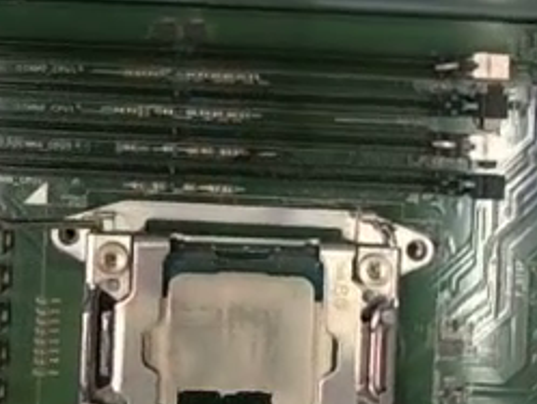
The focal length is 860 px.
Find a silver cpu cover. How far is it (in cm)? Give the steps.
Pixel: (208, 297)
Opposite edges: (86, 336), (396, 346)
Span in the image = sqrt((396 - 86)^2 + (346 - 336)^2) = 310 px
Real span: about 8.2 cm
Depth = focal length * real span / span in the image = 860 * 8.2 / 310 = 22.7 cm
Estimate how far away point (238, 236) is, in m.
0.228
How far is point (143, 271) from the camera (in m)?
0.223
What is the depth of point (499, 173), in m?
0.214
